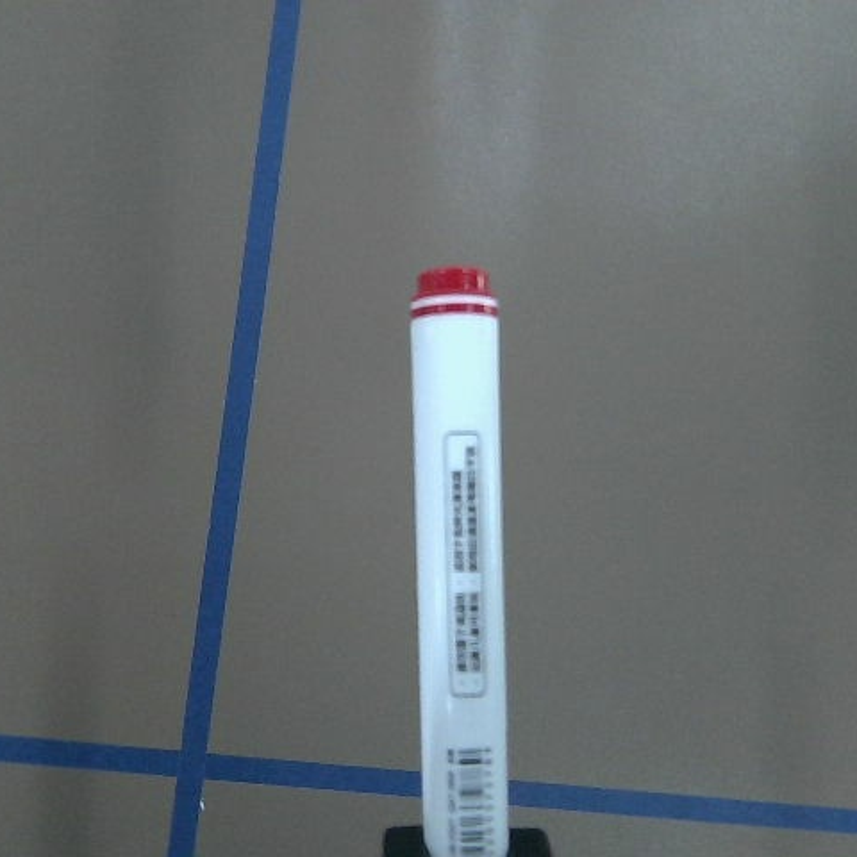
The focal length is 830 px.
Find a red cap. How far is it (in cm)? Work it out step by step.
Position in the image: (447, 290)
Endpoints: (418, 292), (489, 290)
Size in the image = sqrt((489 - 418)^2 + (292 - 290)^2) = 71 px
True size ≈ 1.2 cm
Depth = focal length * true size / size in the image = 830 * 1.2 / 71 = 14.0 cm
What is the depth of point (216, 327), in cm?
32.1
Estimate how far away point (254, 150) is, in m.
0.323
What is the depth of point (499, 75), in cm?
33.3
